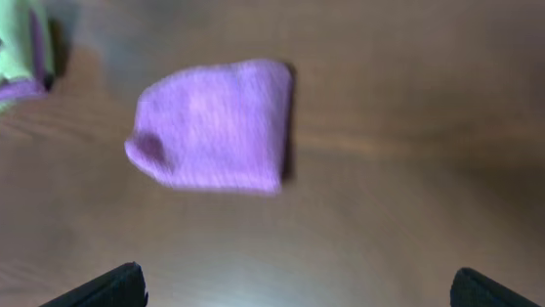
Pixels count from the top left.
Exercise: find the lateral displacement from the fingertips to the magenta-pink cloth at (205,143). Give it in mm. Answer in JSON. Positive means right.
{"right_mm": -91}

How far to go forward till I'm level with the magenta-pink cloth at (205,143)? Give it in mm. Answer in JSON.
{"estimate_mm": 228}

